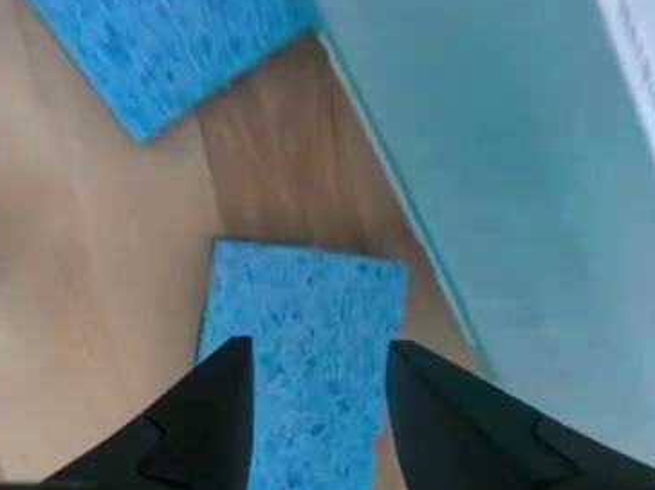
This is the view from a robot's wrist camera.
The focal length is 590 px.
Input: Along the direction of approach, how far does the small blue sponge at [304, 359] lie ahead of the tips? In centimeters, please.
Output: Roughly 6 cm.
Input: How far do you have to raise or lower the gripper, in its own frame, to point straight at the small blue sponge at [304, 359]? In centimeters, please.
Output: 3 cm down.
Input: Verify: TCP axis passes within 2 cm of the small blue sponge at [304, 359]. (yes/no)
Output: No.
